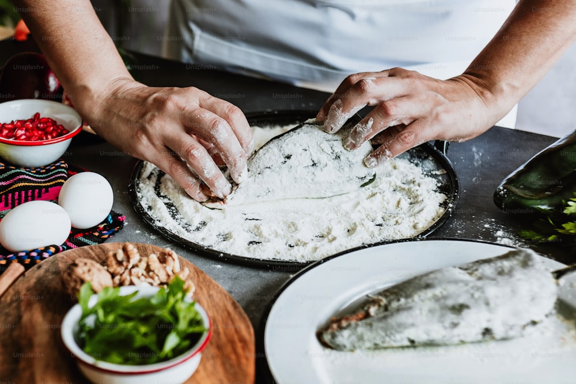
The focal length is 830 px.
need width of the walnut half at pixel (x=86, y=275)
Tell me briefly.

Something like 0.033 metres.

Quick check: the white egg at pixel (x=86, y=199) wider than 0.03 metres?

yes

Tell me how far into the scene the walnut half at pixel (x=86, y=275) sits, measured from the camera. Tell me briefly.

I'd estimate 0.585 metres.

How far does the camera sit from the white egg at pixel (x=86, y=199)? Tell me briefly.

Looks like 0.698 metres.

